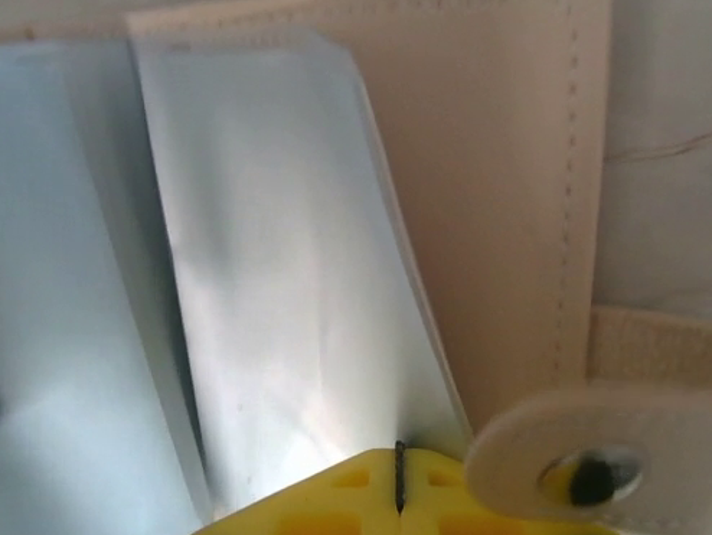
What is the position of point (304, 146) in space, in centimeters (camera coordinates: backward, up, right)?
(-8.3, 1.8, -0.7)

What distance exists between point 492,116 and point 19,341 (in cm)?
10.3

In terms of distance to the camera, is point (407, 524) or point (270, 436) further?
point (270, 436)

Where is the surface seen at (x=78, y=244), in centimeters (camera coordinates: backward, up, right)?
(-10.5, 0.4, -5.0)

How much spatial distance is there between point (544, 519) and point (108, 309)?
0.081 m

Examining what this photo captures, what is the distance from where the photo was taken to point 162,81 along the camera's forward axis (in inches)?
3.62

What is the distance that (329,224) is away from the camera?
0.278ft

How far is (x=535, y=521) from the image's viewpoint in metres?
0.067

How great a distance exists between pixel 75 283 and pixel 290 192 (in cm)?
4.9

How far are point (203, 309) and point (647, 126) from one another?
7.5 centimetres

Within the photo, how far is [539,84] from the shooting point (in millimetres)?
68

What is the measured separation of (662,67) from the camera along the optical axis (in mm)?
62

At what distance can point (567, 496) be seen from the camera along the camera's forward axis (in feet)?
0.265

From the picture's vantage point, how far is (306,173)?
8.4 cm

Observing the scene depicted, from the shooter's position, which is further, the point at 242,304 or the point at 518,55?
the point at 242,304

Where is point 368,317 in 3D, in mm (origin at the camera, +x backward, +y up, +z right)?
(-87, -8, 2)

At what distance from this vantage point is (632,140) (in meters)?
0.067

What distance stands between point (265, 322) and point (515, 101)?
53mm

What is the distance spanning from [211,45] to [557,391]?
0.073 metres

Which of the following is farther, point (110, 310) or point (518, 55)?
point (110, 310)

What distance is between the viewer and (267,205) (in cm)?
8.8
